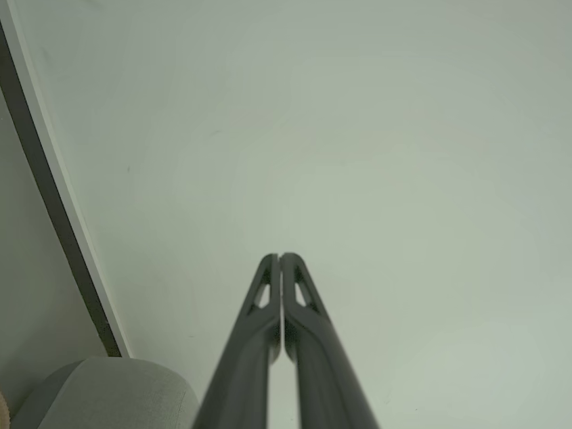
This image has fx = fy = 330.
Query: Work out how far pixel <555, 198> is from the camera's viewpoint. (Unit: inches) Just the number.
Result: 26.6
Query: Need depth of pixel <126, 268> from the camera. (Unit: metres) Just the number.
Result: 0.771
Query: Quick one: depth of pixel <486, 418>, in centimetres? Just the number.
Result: 106.1
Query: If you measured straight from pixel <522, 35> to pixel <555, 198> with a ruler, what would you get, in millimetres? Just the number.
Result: 332
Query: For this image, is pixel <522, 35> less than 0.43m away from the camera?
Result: no
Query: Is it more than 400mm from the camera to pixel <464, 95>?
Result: yes
